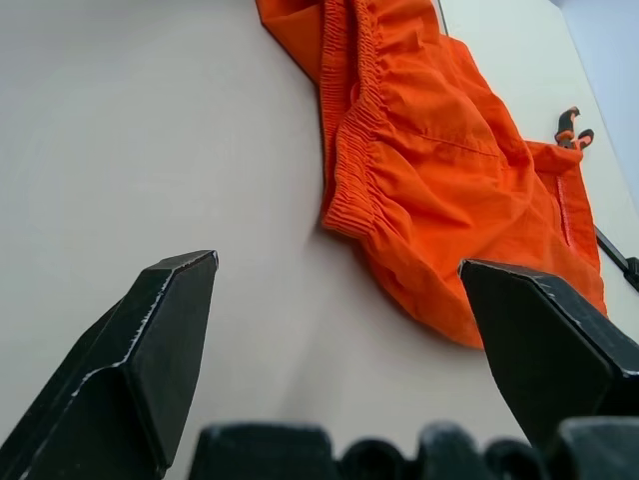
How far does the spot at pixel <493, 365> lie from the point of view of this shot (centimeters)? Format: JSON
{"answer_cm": 8.8}
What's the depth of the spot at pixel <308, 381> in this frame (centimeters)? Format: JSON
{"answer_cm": 18.2}
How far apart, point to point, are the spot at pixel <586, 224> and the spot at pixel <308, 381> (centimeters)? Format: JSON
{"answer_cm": 34.6}
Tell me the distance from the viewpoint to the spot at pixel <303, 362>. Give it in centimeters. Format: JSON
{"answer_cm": 18.5}
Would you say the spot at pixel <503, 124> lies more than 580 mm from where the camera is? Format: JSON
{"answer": false}
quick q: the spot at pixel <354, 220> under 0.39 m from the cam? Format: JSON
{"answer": true}
